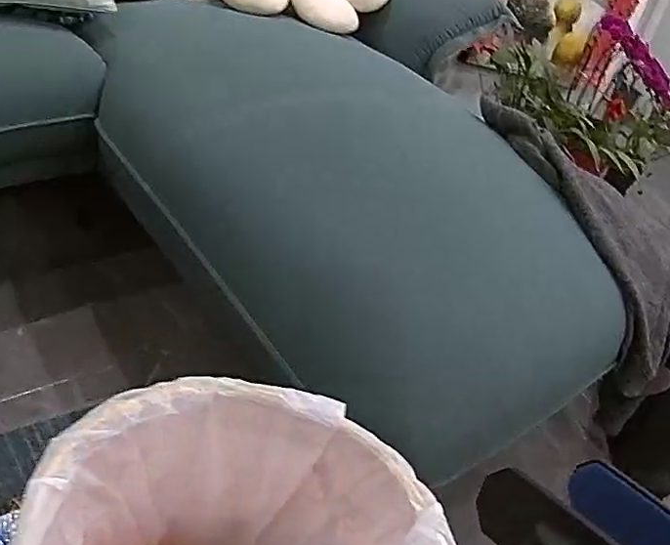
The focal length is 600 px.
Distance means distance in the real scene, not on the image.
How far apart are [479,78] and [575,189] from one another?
117.5cm

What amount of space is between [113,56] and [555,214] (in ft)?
2.42

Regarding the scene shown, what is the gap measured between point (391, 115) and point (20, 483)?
0.78 metres

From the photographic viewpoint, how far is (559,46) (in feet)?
7.58

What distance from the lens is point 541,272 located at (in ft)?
2.52

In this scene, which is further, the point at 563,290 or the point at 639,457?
the point at 639,457

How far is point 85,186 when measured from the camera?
1219 millimetres

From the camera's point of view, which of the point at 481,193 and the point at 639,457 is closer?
the point at 481,193

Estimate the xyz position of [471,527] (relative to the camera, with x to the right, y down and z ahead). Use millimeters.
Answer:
(246, 406, 930)

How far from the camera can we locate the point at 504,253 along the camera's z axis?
75.6 centimetres

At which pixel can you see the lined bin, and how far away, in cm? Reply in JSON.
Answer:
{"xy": [405, 519], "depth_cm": 34.1}

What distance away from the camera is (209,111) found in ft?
2.59

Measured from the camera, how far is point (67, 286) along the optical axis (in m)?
0.99

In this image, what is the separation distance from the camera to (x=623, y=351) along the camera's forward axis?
0.88 meters

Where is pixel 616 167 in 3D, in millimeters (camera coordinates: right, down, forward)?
(920, -374, 1781)

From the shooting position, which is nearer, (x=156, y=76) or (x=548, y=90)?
(x=156, y=76)

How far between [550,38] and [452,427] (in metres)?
2.20

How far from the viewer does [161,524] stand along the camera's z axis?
406mm
